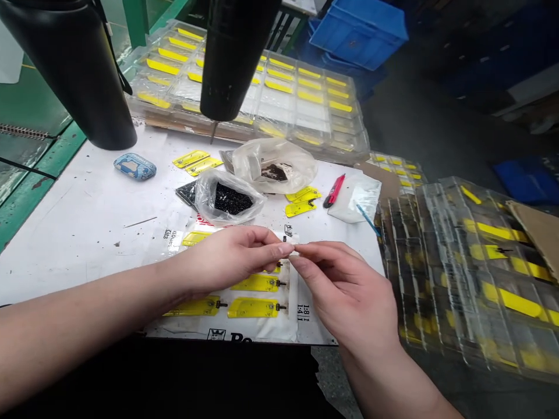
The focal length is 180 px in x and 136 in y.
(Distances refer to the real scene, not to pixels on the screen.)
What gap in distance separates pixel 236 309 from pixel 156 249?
163 mm

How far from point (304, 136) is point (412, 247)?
0.397 meters

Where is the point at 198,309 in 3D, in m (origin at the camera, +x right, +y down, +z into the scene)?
(-0.108, 0.182, 0.232)

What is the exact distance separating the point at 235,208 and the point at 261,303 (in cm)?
19.9

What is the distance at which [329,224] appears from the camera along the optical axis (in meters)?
0.417

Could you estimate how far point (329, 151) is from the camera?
482mm

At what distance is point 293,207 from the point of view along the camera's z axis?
389mm

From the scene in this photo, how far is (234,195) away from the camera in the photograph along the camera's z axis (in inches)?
12.87

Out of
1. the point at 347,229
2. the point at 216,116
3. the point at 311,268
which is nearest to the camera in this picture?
the point at 216,116

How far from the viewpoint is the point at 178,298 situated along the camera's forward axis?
0.514ft

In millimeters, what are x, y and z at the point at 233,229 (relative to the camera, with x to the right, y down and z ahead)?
(-52, 30, 206)

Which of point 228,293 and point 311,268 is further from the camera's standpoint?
point 228,293

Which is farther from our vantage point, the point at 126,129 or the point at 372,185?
the point at 372,185

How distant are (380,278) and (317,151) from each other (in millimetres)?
365

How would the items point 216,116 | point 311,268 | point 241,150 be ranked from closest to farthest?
point 216,116, point 311,268, point 241,150

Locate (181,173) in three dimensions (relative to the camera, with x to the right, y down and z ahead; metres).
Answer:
(-0.175, -0.089, 0.300)

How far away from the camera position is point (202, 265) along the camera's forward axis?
0.515 feet

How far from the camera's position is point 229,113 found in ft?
0.472

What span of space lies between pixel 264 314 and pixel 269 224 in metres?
0.182

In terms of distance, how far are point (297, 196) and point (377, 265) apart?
0.231 meters

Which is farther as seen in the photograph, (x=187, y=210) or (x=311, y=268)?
(x=187, y=210)

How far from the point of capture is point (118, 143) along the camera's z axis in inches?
9.76

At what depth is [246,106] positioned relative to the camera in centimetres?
38.6
